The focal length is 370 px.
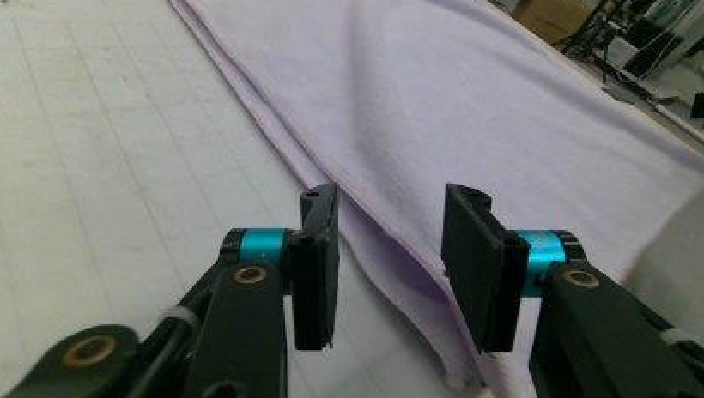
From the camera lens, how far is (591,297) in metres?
0.06

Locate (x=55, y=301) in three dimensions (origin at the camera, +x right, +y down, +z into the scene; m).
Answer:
(-0.085, 0.029, 0.107)

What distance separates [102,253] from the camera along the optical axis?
0.12 meters

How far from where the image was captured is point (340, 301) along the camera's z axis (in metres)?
0.14

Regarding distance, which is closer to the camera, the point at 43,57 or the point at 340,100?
the point at 43,57

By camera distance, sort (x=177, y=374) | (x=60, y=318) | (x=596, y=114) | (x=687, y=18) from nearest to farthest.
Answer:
1. (x=177, y=374)
2. (x=60, y=318)
3. (x=596, y=114)
4. (x=687, y=18)

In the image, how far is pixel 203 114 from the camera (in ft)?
0.58

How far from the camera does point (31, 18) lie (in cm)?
18.1

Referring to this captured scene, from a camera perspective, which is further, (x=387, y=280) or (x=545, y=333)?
(x=387, y=280)

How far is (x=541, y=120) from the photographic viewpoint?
0.30m

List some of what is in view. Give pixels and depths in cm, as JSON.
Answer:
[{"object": "cloth", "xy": [471, 102], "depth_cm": 28.3}]

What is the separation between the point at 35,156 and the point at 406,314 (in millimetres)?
147

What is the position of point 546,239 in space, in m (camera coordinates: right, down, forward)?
(0.043, 0.009, 0.081)

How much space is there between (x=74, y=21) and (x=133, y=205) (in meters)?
0.12

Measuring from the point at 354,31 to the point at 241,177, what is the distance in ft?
0.60

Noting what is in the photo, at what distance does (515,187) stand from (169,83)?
203 millimetres

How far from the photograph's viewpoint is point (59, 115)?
14.9 cm

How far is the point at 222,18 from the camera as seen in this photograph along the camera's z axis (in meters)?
0.24
